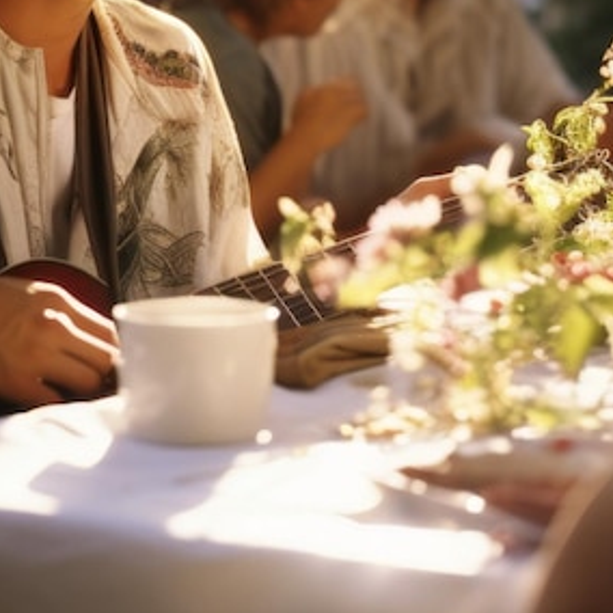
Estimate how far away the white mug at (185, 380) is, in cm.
204.1
